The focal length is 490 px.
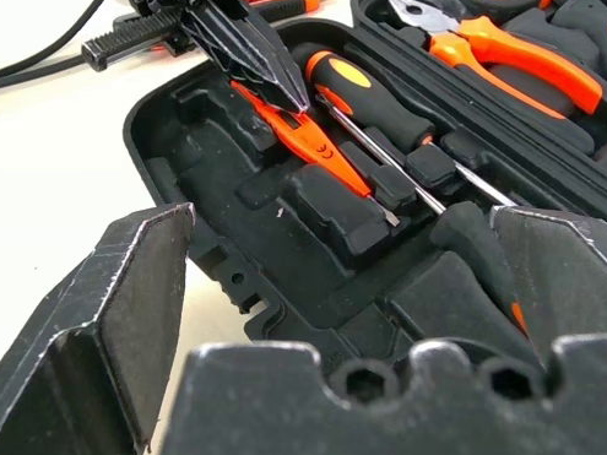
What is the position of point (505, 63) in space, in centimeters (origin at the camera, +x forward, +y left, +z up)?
(25.0, -10.7, 8.7)

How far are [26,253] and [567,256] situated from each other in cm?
23.1

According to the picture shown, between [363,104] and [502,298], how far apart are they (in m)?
0.115

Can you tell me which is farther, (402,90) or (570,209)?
(402,90)

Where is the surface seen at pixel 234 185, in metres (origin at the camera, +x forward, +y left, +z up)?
(0.235, 0.033, 0.020)

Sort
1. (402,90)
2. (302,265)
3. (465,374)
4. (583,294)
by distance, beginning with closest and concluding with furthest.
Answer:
(465,374) < (583,294) < (302,265) < (402,90)

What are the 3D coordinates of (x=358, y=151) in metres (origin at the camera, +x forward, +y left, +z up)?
(0.228, -0.026, 0.036)

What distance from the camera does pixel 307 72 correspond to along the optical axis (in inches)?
10.26

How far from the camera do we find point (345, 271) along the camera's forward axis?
0.666ft

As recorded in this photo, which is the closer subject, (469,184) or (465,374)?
(465,374)

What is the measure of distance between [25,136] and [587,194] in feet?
0.937

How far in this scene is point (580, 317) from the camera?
0.234 feet

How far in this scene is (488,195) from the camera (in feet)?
0.693

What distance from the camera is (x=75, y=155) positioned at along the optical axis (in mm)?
262

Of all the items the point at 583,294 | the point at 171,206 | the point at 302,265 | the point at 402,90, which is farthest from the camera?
the point at 402,90

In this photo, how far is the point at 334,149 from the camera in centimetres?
22.7

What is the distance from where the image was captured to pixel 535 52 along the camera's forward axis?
24.1 centimetres

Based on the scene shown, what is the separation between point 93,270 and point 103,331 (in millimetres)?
10

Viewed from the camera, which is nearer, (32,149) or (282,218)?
(282,218)

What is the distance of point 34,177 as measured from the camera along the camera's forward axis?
255 mm

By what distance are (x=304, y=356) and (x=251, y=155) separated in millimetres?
197

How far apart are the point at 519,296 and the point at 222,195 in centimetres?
16.4

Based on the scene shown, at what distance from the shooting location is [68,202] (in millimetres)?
244
